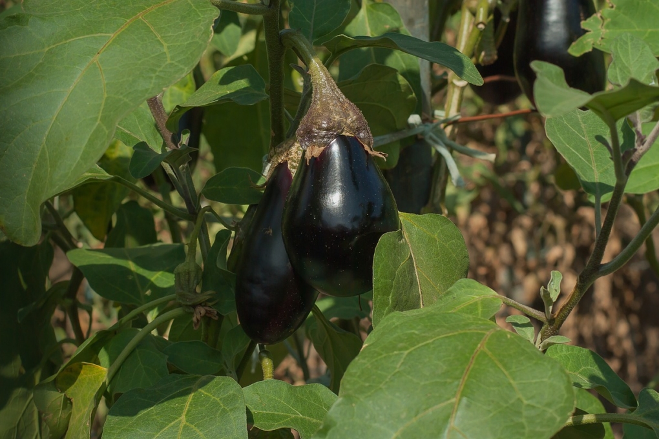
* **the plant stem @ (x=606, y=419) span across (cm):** 0.7
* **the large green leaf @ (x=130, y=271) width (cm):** 5.5
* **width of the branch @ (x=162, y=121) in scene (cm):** 1.0
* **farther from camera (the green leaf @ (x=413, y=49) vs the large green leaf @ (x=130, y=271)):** large green leaf
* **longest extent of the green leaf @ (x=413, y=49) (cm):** 12.8
